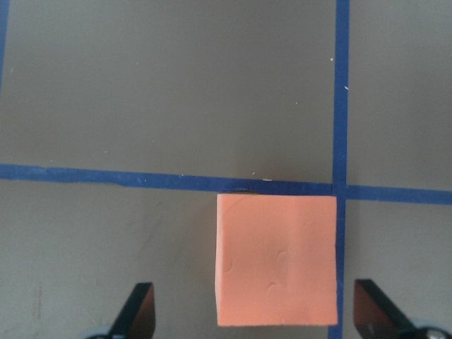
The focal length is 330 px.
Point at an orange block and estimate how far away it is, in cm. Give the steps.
Position in the image: (275, 270)
Edges: (275, 196), (276, 324)
Size in pixels = √((276 - 275)² + (324 - 196)²) = 128 px
True size ≈ 6.2 cm
Depth = focal length · true size / size in pixels = 330 · 6.2 / 128 = 16.0 cm
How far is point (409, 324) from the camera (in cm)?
11.1
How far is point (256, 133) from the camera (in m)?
0.221
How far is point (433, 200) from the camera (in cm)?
22.4
